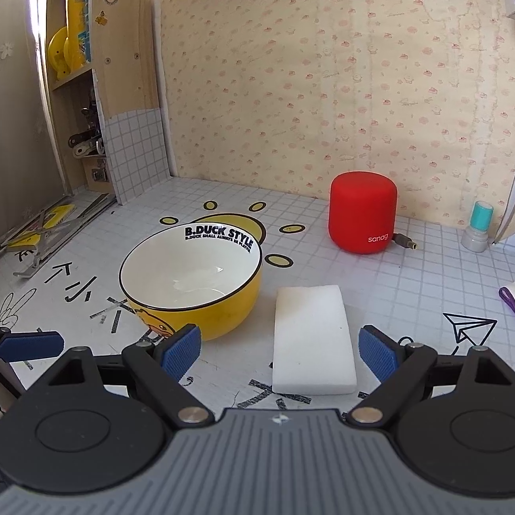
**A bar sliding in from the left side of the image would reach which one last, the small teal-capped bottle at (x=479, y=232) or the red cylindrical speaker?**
the small teal-capped bottle

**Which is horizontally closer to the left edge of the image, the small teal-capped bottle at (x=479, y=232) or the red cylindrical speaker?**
the red cylindrical speaker

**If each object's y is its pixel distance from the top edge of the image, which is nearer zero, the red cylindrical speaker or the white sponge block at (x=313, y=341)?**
the red cylindrical speaker

